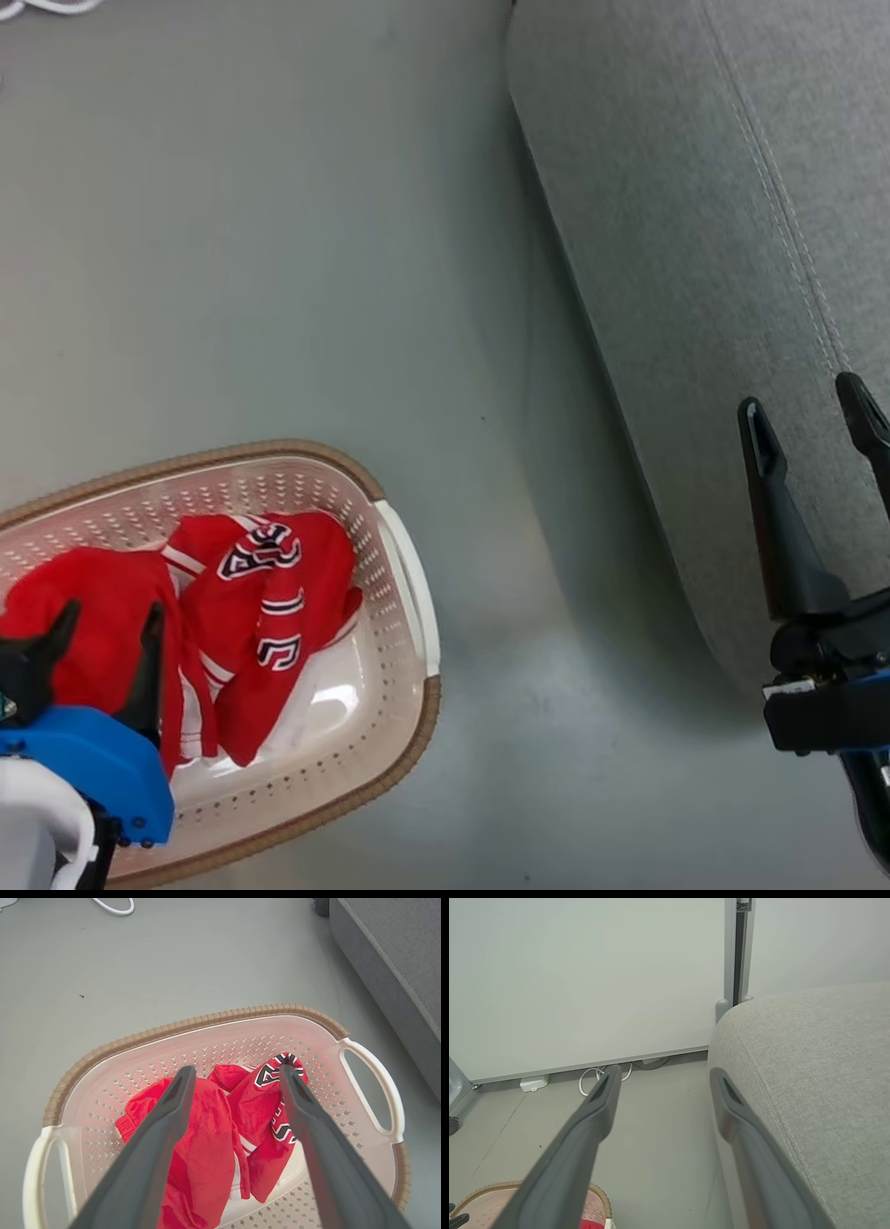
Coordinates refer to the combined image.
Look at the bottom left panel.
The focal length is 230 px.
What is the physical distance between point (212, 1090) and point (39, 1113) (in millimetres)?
268

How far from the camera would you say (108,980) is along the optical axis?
1.348 ft

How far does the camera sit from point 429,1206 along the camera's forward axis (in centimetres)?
31.8

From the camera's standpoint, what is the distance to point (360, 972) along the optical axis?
0.404m

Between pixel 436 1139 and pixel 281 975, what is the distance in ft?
1.402

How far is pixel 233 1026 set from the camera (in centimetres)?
24.4

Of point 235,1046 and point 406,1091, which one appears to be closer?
point 235,1046

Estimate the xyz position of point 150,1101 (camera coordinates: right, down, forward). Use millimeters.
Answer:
(-82, 45, 276)

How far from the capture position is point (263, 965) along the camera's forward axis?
0.456 meters

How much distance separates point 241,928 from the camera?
0.486 meters

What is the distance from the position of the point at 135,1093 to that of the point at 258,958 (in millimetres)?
362

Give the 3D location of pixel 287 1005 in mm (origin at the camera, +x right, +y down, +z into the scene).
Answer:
(73, -64, 236)

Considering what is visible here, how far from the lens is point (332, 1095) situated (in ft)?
0.867

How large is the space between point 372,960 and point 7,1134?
0.621 metres

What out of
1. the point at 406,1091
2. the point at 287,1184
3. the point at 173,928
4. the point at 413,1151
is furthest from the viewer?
the point at 173,928

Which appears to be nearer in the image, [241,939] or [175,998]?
[175,998]

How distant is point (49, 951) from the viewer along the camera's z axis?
0.422 meters
